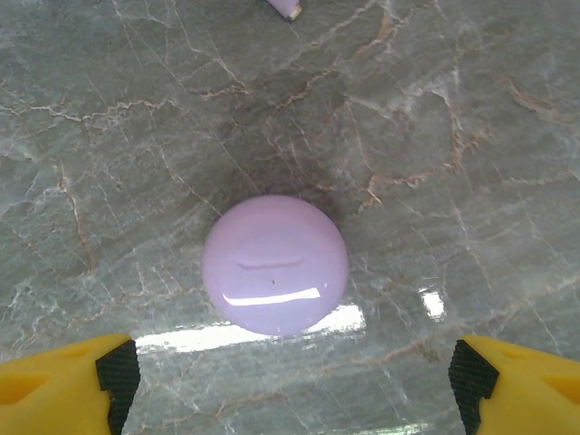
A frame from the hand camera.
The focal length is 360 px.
Prompt: Guess how far point (482, 426) is from the lens. Use mm.
Response: 79 mm.

Prompt: Guess how far the purple case at (275, 264) is from the lens. Use mm.
Response: 113 mm.

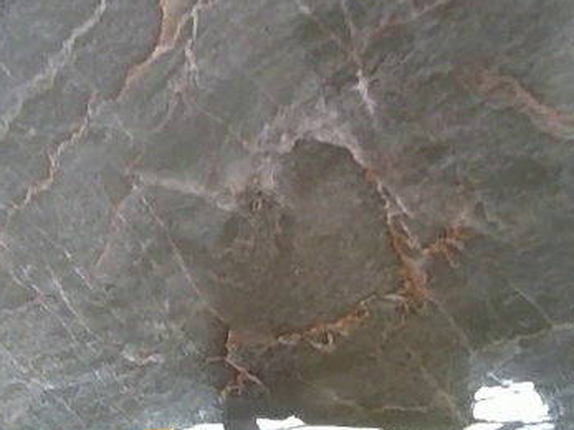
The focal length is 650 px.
Prompt: Guess how far point (553, 35) is from the lens. Use mm.
Response: 79 mm.

Prompt: Guess how far point (515, 164) is from the lens. Use mm.
Response: 84 mm.

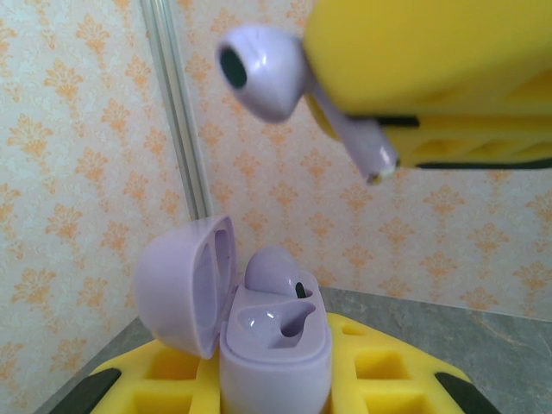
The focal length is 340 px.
Prompt: Guess how far point (97, 356) is from the lens. Use mm.
Response: 540 mm.

Prompt: Guess how far point (47, 22) is from the lens. Use mm.
Response: 447 mm.

